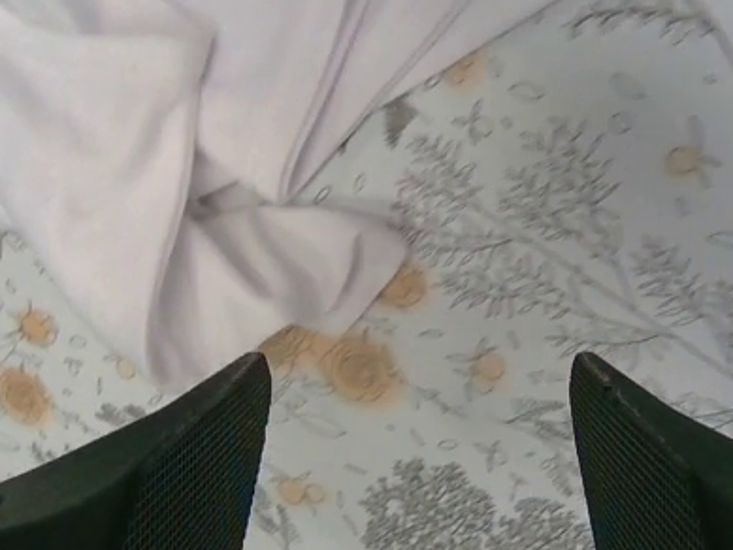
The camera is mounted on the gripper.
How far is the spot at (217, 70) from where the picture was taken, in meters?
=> About 0.275m.
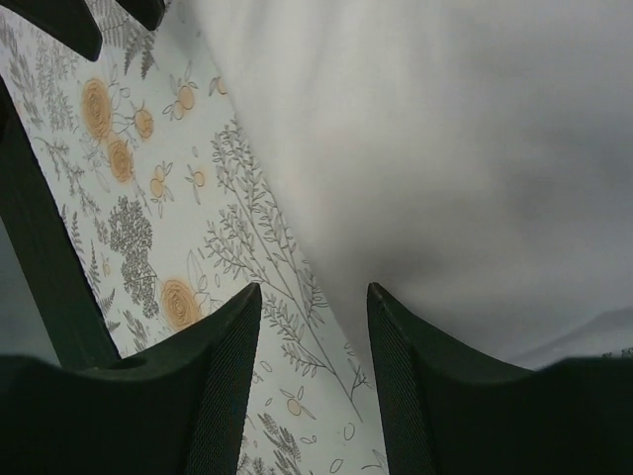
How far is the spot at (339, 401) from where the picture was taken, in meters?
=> About 0.183m.
